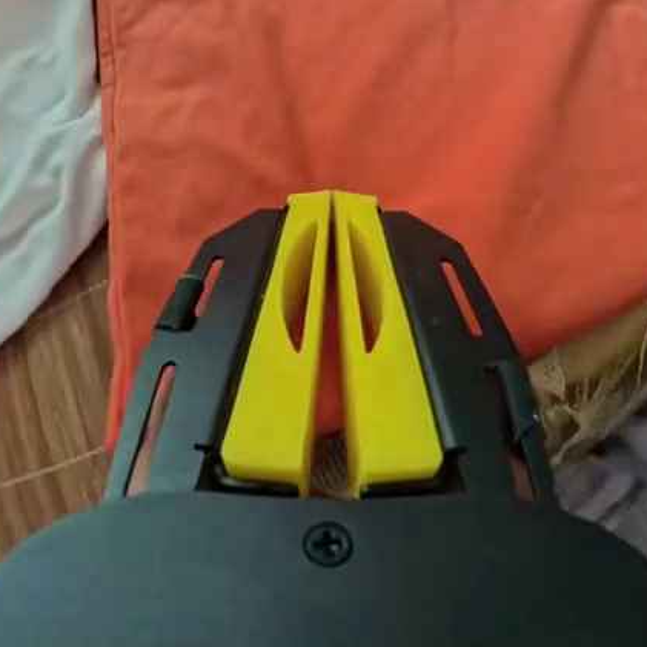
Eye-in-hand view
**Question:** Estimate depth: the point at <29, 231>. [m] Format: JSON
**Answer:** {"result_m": 0.175}

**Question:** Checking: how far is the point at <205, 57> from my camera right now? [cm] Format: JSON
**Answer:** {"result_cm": 18.5}

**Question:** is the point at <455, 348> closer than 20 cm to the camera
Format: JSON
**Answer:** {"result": true}

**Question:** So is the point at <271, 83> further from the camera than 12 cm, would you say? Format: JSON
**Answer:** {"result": true}

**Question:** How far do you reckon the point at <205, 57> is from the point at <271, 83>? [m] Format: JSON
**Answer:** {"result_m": 0.042}

